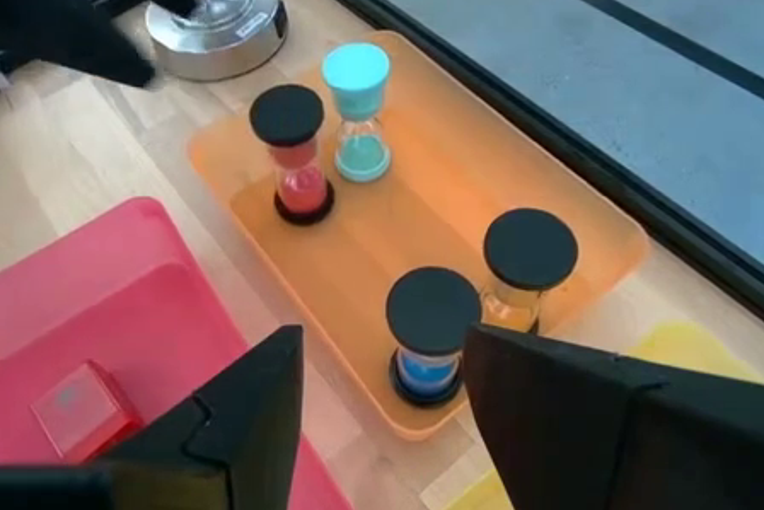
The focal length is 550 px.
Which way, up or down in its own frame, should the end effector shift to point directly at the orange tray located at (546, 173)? down
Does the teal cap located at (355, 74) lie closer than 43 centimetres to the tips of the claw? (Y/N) Y
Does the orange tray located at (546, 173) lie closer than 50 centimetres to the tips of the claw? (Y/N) Y
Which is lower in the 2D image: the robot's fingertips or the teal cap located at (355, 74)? the robot's fingertips
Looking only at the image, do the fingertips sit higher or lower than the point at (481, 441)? higher
